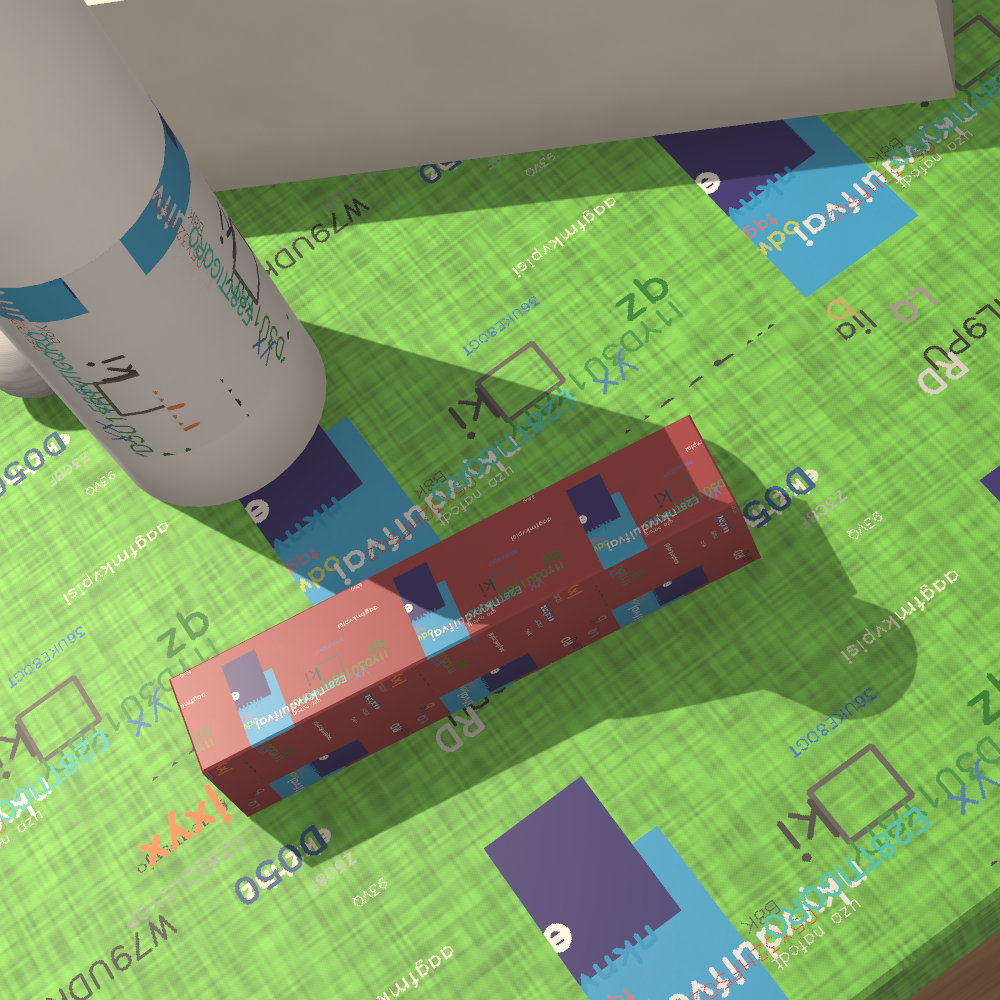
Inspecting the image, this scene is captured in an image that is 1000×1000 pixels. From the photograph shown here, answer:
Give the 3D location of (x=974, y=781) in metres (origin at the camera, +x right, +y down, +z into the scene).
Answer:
(0.152, 0.090, 0.789)

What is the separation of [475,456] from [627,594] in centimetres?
9.8

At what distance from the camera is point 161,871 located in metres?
0.858

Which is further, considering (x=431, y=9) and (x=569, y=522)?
(x=431, y=9)

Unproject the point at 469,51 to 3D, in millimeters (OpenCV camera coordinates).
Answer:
(-11, -166, 907)

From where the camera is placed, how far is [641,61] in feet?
2.973

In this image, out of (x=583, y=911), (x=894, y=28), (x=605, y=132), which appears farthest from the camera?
(x=605, y=132)

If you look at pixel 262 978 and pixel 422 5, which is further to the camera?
pixel 422 5

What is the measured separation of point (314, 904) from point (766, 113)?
341 millimetres

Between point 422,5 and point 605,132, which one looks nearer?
point 422,5

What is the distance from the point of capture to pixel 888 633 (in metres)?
0.821

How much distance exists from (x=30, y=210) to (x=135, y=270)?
5.2cm

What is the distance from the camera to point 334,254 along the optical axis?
0.964 m

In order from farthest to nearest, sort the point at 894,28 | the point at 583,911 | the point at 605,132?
the point at 605,132 → the point at 894,28 → the point at 583,911

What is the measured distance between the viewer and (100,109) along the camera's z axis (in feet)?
2.500

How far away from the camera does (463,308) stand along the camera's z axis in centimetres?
93.4

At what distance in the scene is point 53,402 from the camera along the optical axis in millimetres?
969

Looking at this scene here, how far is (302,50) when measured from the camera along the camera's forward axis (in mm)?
912

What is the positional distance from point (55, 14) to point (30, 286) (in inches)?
3.86

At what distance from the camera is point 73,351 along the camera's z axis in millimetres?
829

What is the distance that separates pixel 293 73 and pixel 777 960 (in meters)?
0.378

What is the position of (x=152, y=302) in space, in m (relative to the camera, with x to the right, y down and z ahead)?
(-0.116, -0.066, 0.820)

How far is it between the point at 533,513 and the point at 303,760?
116 mm
